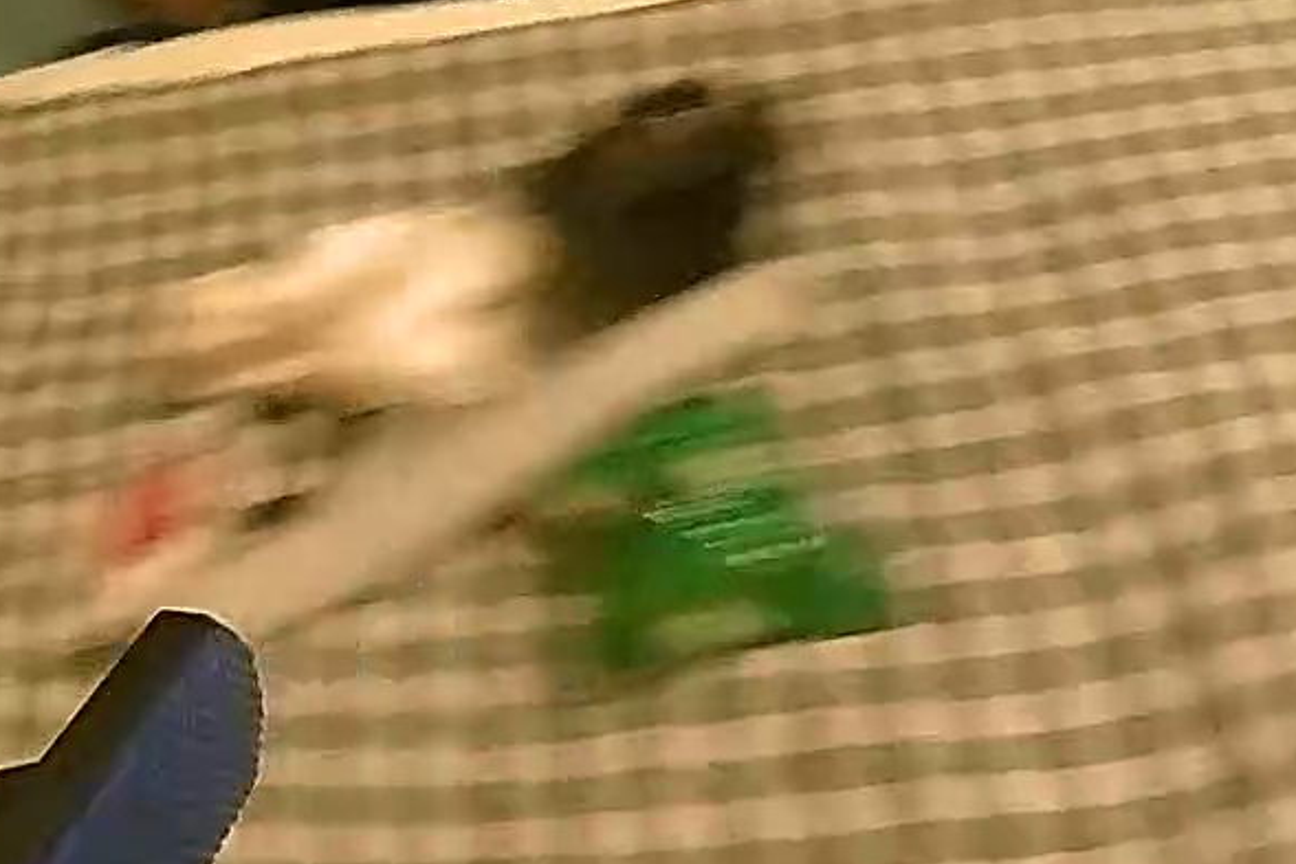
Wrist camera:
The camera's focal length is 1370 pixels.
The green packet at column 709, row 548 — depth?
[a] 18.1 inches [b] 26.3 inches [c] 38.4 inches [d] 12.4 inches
d
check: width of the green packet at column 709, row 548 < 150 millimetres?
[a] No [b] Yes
b
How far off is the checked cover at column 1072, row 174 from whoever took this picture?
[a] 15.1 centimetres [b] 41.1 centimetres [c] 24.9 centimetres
b
